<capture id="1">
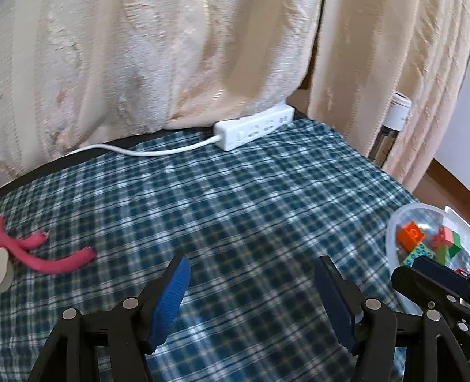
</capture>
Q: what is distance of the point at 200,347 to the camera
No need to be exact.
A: Approx. 156 mm.
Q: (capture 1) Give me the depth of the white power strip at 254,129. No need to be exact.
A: Approx. 390 mm.
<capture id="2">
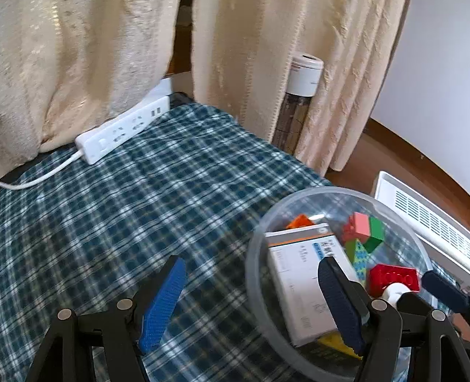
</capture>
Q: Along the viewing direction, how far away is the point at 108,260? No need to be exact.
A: Approx. 202 mm.
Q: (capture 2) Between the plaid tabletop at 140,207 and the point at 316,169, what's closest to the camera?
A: The plaid tabletop at 140,207.
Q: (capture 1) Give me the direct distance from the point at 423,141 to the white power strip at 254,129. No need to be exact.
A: Approx. 1240 mm.
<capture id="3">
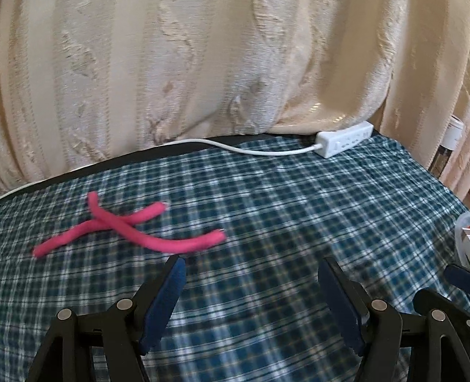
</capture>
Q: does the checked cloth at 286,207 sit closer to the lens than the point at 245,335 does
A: No.
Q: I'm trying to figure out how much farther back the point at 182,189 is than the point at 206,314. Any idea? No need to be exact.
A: Approx. 142 mm.
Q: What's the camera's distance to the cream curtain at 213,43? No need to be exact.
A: Approx. 305 mm.
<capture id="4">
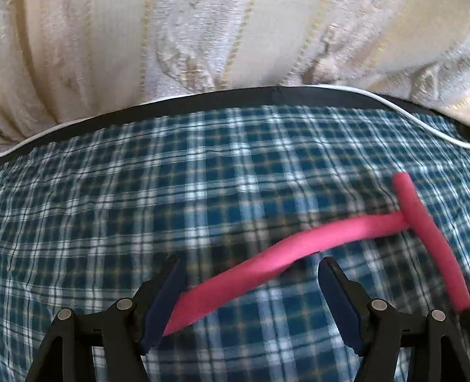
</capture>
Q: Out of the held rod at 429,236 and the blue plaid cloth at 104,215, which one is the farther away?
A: The blue plaid cloth.
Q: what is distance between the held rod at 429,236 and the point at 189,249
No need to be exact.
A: Approx. 168 mm.
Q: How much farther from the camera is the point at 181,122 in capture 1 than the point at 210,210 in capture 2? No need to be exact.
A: 128 mm.
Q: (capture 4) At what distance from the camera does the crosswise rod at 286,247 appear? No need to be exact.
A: Approx. 115 mm.
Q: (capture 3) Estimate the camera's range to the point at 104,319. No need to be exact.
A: Approx. 62 mm.
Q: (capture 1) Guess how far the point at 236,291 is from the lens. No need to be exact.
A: Approx. 199 mm.
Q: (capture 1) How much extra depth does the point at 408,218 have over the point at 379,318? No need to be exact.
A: Approx. 193 mm.
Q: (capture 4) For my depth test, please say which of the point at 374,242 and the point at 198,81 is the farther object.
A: The point at 198,81.
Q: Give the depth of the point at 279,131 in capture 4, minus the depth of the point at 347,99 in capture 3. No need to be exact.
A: -160 mm.
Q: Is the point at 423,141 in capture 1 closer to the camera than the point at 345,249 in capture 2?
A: No.
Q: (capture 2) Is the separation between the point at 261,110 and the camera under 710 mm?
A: Yes.
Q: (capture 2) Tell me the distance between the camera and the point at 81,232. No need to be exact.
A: Approx. 219 mm.
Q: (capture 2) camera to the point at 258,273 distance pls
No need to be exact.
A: Approx. 178 mm.
